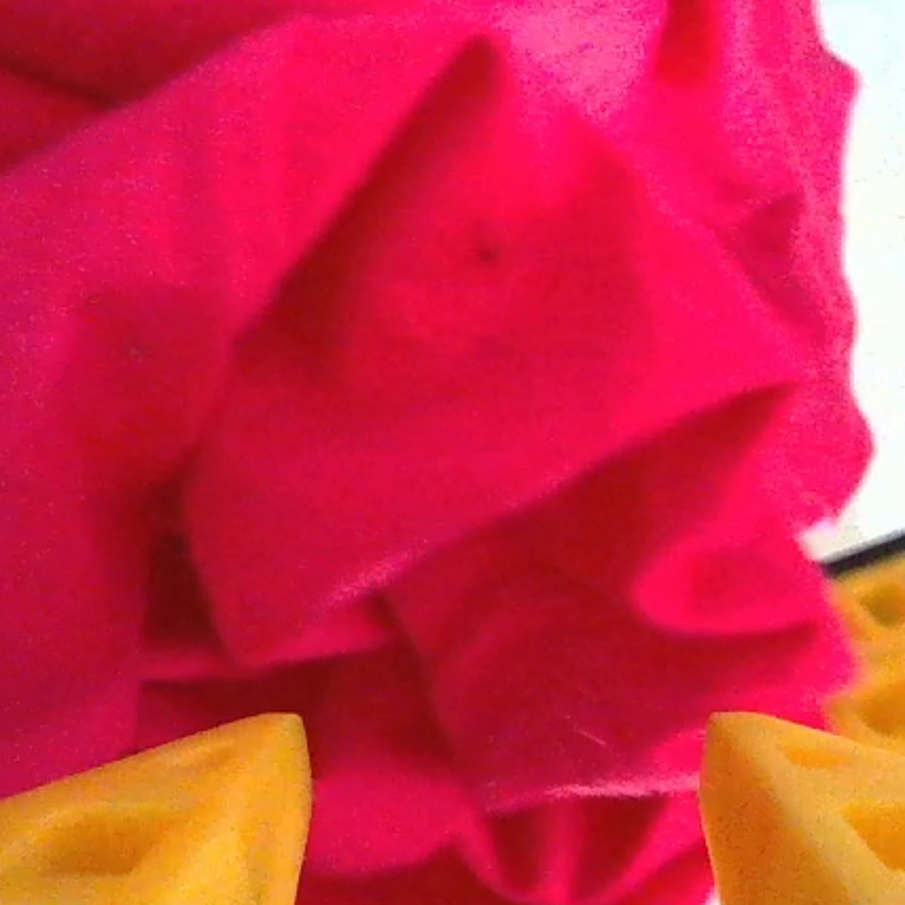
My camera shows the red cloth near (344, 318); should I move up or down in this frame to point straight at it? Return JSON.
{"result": "up"}

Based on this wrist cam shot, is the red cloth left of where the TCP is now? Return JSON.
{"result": true}

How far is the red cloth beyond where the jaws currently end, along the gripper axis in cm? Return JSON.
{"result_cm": 1.9}

